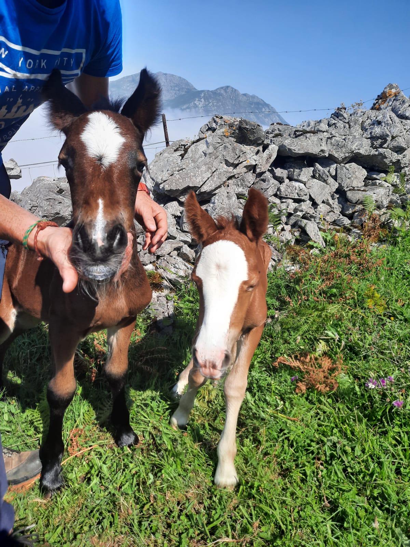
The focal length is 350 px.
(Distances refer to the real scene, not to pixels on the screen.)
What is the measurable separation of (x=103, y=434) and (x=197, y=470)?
832mm

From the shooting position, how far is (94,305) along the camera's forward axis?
2131 millimetres

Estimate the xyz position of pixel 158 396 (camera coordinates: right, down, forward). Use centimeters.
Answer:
(-41, 109, 307)

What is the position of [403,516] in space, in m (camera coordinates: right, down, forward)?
(1.15, 1.41, 2.02)

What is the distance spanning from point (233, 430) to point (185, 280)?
2.48 meters

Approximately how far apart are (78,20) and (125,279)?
5.02 feet

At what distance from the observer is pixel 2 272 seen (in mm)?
2311

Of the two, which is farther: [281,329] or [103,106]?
[281,329]

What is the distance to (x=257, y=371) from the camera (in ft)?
10.5

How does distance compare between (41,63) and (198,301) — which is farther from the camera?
(198,301)

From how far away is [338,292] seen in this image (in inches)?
154

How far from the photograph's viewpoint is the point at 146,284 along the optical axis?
97.4 inches

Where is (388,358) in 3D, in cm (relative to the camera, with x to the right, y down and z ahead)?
(159, 73, 301)

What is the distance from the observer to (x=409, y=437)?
246cm

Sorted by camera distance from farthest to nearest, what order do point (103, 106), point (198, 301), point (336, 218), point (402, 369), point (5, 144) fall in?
point (336, 218)
point (198, 301)
point (402, 369)
point (5, 144)
point (103, 106)

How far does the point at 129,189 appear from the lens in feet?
5.39

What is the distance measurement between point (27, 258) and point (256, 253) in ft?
5.77

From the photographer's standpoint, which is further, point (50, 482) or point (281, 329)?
point (281, 329)

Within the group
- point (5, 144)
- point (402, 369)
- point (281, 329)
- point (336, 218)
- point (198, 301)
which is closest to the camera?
point (5, 144)

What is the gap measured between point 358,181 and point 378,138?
133 centimetres

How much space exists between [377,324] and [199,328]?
2.30 meters

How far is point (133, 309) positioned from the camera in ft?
7.72

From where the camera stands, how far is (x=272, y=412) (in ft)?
8.98
